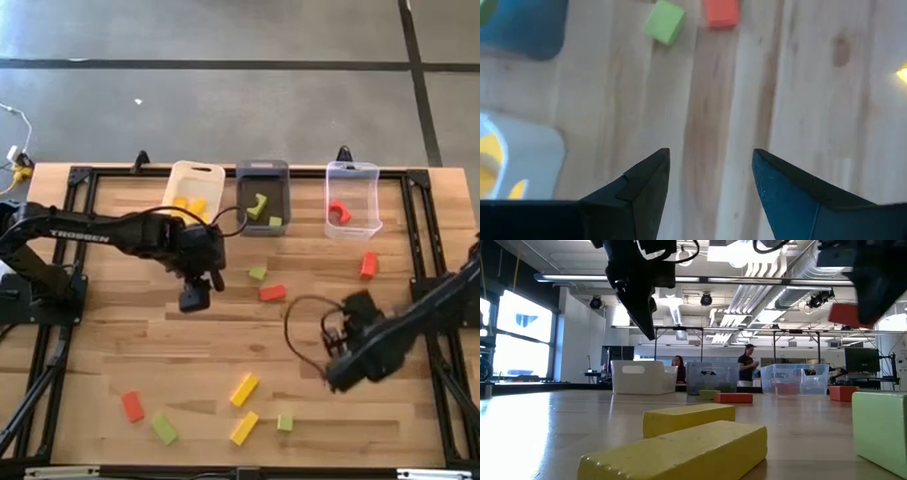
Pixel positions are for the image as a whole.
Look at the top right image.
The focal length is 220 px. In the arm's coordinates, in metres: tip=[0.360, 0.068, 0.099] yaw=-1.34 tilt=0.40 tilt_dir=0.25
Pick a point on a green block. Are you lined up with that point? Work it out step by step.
Green block: pixel (665, 21)
Where the gripper would land: (706, 146)
Gap right in the picture ≈ -0.040 m
Gap up in the picture ≈ 0.122 m
Picture right, in the arm's axes = (cos(yaw), sin(yaw)) = (cos(-1.34), sin(-1.34)) = (0.229, -0.973)
Picture up, in the arm's axes = (-sin(yaw), cos(yaw)) = (0.973, 0.229)
Move = gap right × picture right + gap up × picture up = -0.040 × (0.229, -0.973) + 0.122 × (0.973, 0.229) = (0.110, 0.067) m
New position = tip + move = (0.360, 0.068) + (0.110, 0.067) = (0.470, 0.135) m
Distance to move = √(0.110² + 0.067²) = 0.129 m
Lined up (within 0.02 m)? 0.129 ≥ 0.02, so no
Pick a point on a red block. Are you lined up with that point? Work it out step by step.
Red block: pixel (721, 12)
Where the gripper would land: (706, 146)
Gap right in the picture ≈ 0.015 m
Gap up in the picture ≈ 0.132 m
Picture right, in the arm's axes = (cos(yaw), sin(yaw)) = (cos(-1.34), sin(-1.34)) = (0.229, -0.973)
Picture up, in the arm's axes = (-sin(yaw), cos(yaw)) = (0.973, 0.229)
Move = gap right × picture right + gap up × picture up = 0.015 × (0.229, -0.973) + 0.132 × (0.973, 0.229) = (0.132, 0.016) m
New position = tip + move = (0.360, 0.068) + (0.132, 0.016) = (0.492, 0.084) m
Distance to move = √(0.132² + 0.016²) = 0.133 m
Lined up (within 0.02 m)? 0.133 ≥ 0.02, so no
